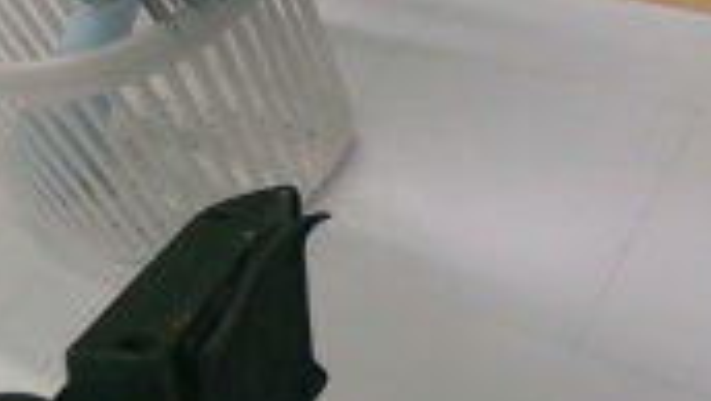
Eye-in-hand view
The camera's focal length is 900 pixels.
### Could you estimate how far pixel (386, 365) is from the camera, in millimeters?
Roughly 258 mm.

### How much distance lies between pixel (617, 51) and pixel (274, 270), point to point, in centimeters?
Roughly 25.7 cm.

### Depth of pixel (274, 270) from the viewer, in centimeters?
Roughly 9.4 cm.

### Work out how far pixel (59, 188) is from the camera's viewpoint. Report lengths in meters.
Roughly 0.281 m.

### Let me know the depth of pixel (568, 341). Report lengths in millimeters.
Roughly 246 mm.

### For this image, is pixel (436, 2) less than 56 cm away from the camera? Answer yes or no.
Yes.

